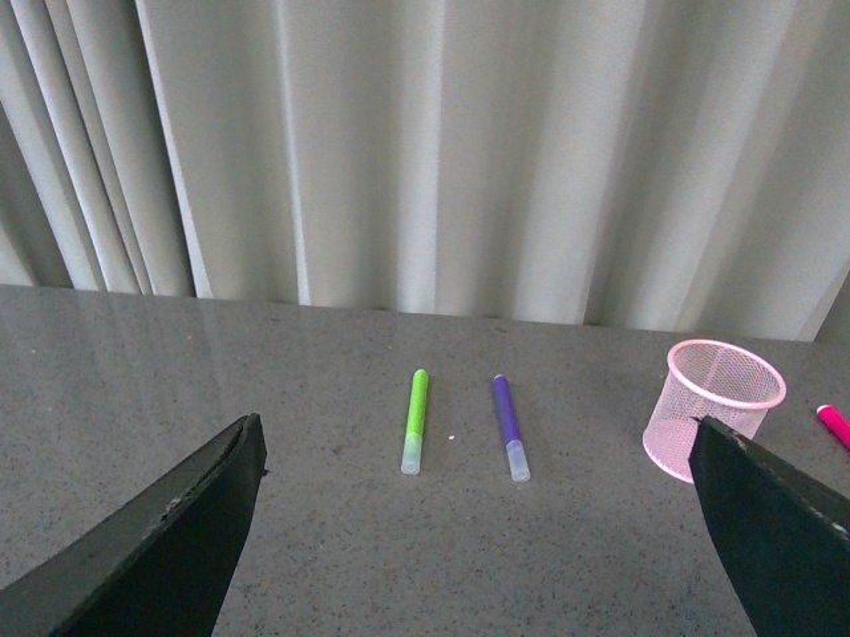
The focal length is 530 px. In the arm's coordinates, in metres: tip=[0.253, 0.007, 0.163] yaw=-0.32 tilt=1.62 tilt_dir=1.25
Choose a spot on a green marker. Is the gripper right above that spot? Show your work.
Green marker: pixel (415, 431)
Going straight down, the gripper lands: below the image
Offset right in the image ≈ -0.011 m
Offset up in the image ≈ 0.303 m
Image right, in the arm's axes = (cos(yaw), sin(yaw)) = (cos(-0.32), sin(-0.32)) = (0.949, -0.315)
Image up, in the arm's axes = (-sin(yaw), cos(yaw)) = (0.315, 0.949)
Move = offset right × image right + offset up × image up = -0.011 × (0.949, -0.315) + 0.303 × (0.315, 0.949) = (0.085, 0.291) m
Target = tip + move = (0.253, 0.007) + (0.085, 0.291) = (0.338, 0.298) m
Length of the move = √(0.085² + 0.291²) = 0.303 m
Lined up (within 0.02 m)? 0.303 ≥ 0.02, so no
